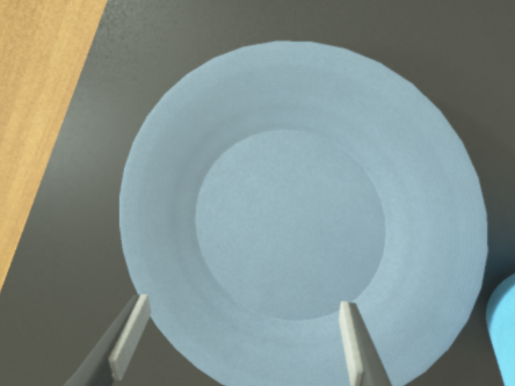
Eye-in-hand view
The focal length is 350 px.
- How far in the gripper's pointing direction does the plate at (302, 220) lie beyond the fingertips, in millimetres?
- Roughly 67 millimetres ahead of the tips.
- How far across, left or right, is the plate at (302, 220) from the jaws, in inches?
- Roughly 0.8 inches right.
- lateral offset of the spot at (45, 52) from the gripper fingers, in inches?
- For the spot at (45, 52): 5.1 inches left.
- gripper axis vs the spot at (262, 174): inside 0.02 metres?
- Yes.
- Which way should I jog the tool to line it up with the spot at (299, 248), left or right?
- The answer is right.
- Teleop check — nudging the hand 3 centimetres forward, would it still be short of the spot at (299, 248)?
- Yes.
